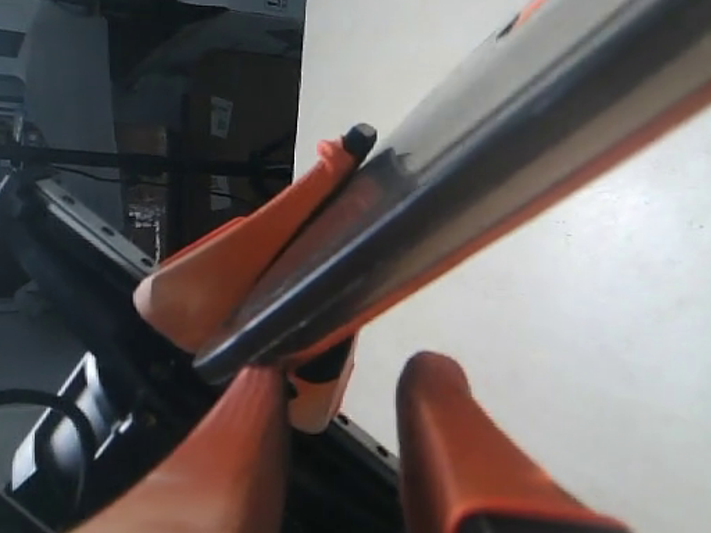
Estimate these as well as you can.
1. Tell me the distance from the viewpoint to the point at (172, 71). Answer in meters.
It's 2.112 meters away.
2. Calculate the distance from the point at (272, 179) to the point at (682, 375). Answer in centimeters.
Just about 142.2 centimeters.
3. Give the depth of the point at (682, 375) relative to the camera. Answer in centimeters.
About 37.0 centimeters.
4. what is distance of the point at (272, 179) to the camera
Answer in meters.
Its depth is about 1.712 meters.
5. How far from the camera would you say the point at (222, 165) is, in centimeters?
167.2 centimeters from the camera.
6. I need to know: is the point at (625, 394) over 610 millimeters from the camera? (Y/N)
N
